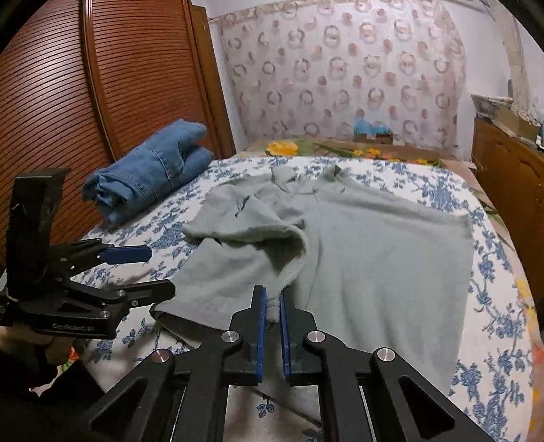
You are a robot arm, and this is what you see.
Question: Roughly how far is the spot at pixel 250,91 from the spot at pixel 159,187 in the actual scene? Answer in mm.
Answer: 2092 mm.

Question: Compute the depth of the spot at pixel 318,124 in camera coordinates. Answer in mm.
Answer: 2003 mm.

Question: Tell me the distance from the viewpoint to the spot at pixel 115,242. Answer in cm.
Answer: 31.3 cm.

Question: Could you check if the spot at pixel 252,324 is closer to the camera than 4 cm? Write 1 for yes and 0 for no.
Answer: 0

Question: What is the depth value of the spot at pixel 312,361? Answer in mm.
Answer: 69 mm.

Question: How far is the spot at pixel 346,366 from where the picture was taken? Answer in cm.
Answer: 6.1 cm.

